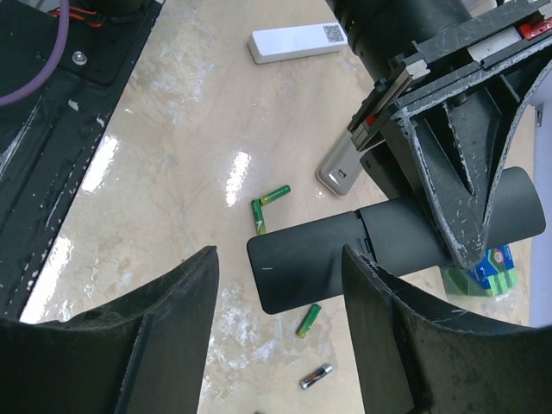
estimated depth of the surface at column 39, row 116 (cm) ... 33
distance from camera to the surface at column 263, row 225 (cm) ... 40
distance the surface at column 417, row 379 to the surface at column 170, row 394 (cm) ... 6
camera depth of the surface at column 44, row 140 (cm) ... 33
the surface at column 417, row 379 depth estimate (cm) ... 7
